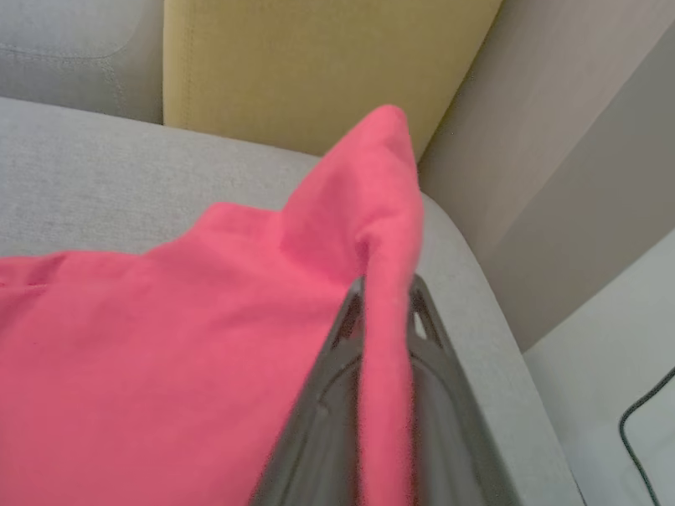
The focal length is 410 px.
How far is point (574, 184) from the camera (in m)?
0.391
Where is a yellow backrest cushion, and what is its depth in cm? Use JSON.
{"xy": [332, 13], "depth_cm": 36.4}
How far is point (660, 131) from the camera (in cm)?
36.1
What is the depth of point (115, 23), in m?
0.465
